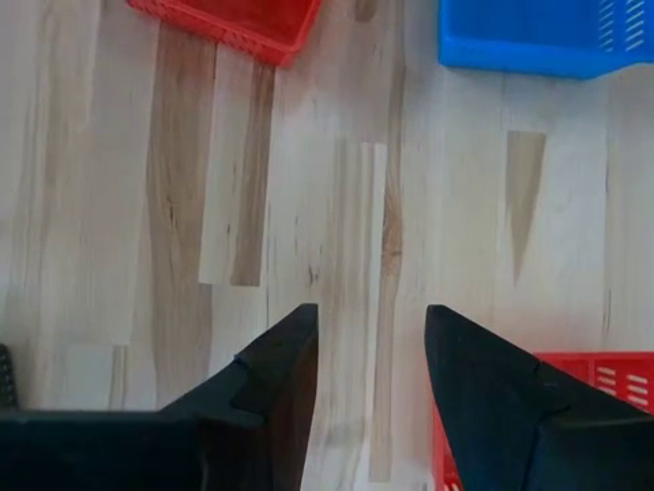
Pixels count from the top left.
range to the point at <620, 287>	0.344 metres
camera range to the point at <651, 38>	0.296 metres
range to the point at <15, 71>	0.328 metres
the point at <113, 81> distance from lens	0.332 metres
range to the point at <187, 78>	0.335 metres
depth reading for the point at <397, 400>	0.328 metres
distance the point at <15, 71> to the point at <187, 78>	0.123 metres
